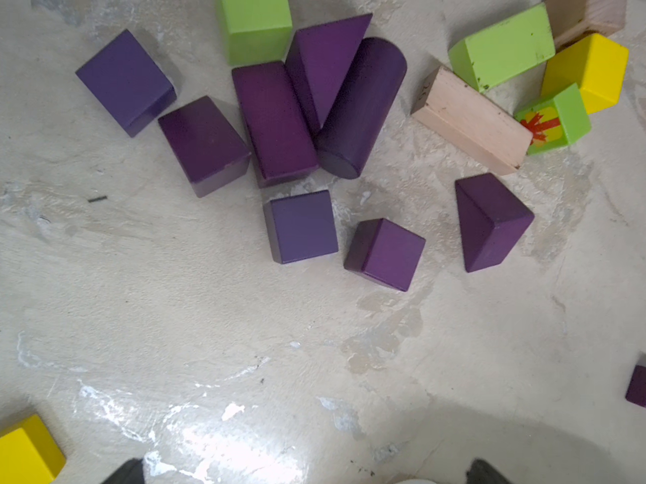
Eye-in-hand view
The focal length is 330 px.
If the gripper drifted off the yellow cube near x=13, y=462 and ended up over the small purple cube near x=384, y=253, which way did it drift, right or left?
right
To guide a person at the camera from the yellow cube near x=13, y=462 to the small purple cube near x=384, y=253, do I say go right or left?
right
If the items were listed from top to bottom as they appear in the image, would the small purple cube near x=384, y=253 come after the yellow cube near x=13, y=462?
no
If this image were a map with north pointing down, which of the yellow cube near x=13, y=462 or the small purple cube near x=384, y=253 would lie further north?
the yellow cube
